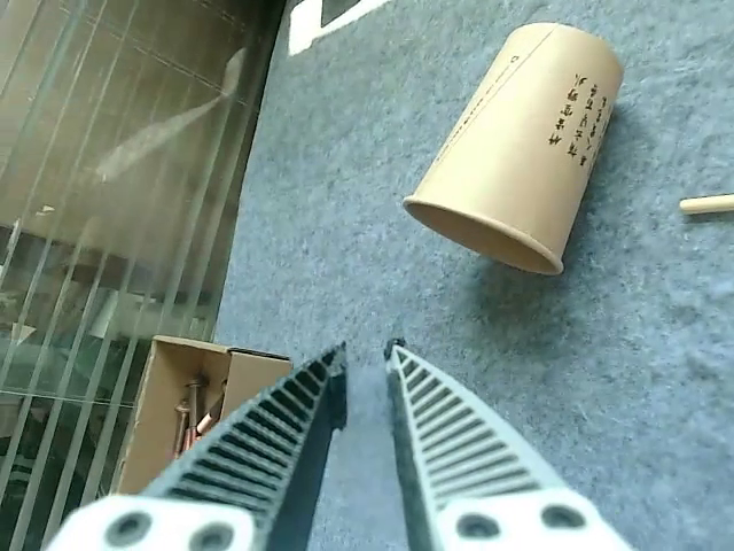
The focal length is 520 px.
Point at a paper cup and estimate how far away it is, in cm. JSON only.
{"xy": [502, 186], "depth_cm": 19.7}
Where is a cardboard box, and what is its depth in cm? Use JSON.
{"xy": [177, 361], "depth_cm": 47.6}
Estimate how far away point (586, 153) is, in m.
0.205
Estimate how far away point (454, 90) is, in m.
0.317
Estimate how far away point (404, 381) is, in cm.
11.5
